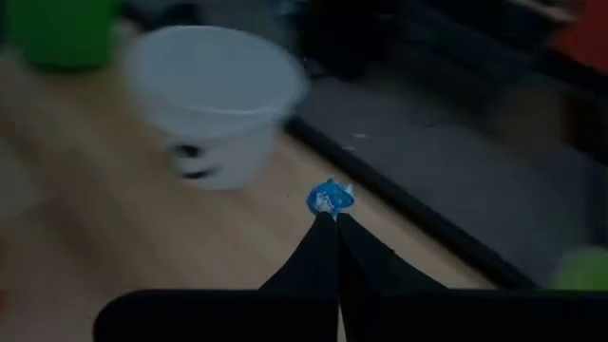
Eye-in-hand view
the spot at <588, 21> distance from lens	2.38 metres
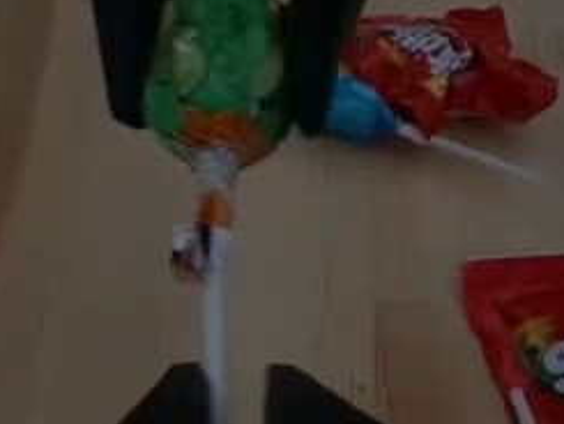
the spot at <180, 328> distance from lens	0.20 metres
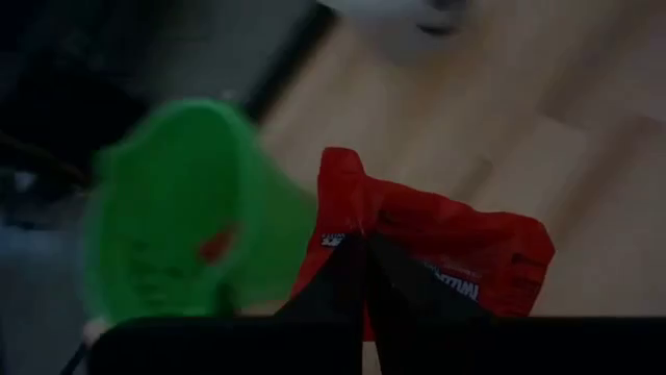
the packet at <349, 203> distance from lens	0.11 metres
